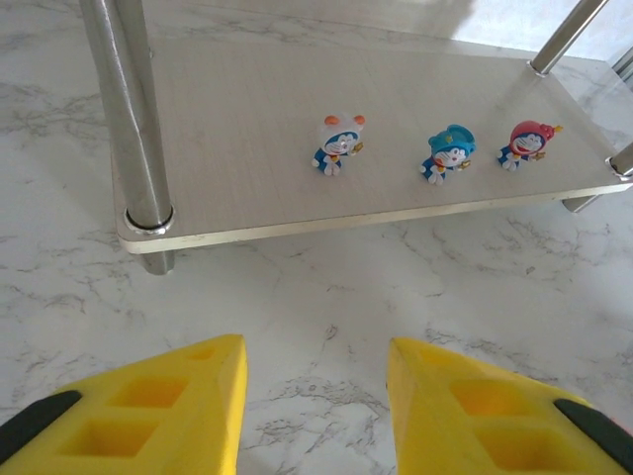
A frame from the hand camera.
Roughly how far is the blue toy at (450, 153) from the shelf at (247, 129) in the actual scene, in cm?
Roughly 15.7 cm.

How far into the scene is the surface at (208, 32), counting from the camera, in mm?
It's about 454 mm away.

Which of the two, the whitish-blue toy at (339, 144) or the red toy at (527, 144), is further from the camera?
Probably the red toy.

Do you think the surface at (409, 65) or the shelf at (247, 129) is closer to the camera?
The shelf at (247, 129) is in front.

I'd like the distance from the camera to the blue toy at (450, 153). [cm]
Roughly 29.4 cm.

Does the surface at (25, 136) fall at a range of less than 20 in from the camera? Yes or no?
Yes.

